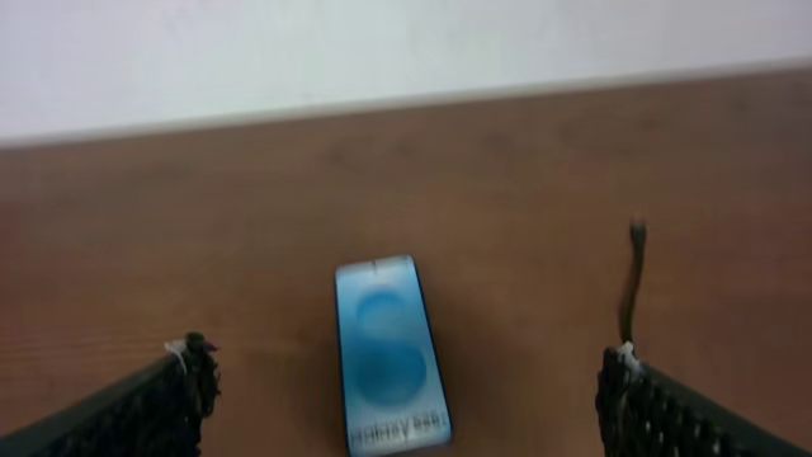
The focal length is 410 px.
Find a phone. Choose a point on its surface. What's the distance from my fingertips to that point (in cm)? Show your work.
Where the fingertips would meet: at (405, 374), depth ≈ 9.5 cm
Phone: at (393, 389), depth ≈ 29.9 cm
Forward = object depth − fingertip depth = 29.9 − 9.5 = 20.4 cm
Right of the fingertips ≈ -1.1 cm
Down from the fingertips ≈ 8.3 cm
Total distance = √(forward² + right² + down²) = √(20.4² + (-1.1)² + 8.3²) = 22.1 cm
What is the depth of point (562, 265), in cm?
37.4
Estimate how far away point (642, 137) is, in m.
0.489
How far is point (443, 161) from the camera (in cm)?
47.1
